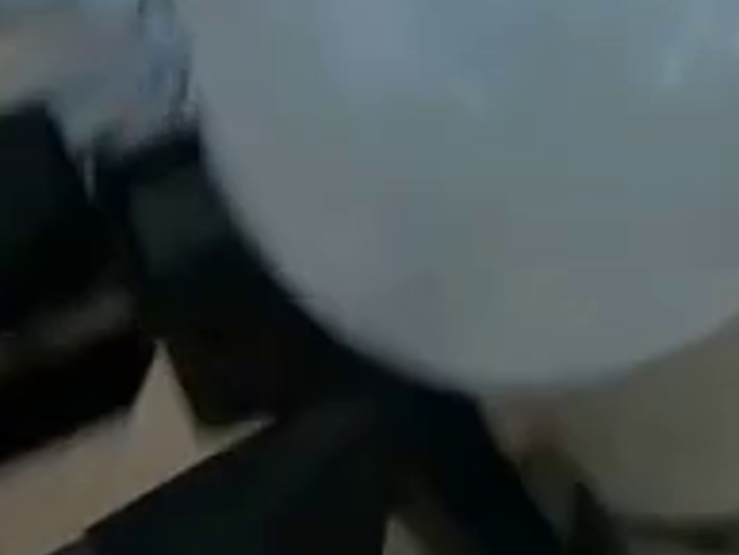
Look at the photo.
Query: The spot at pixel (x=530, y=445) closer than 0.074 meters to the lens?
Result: No
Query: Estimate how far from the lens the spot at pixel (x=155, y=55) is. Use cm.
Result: 31.4 centimeters
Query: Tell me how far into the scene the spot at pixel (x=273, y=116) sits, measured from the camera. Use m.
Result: 0.091 meters
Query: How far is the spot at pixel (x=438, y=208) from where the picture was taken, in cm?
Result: 8.9 centimeters
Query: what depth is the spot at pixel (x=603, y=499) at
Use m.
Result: 0.139 meters
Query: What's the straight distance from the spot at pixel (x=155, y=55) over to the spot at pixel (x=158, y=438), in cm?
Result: 10.7 centimeters
